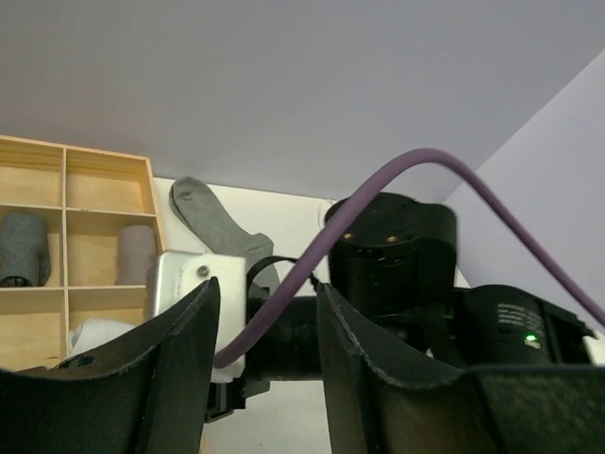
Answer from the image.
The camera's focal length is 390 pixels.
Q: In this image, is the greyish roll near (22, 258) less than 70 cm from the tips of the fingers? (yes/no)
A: Yes
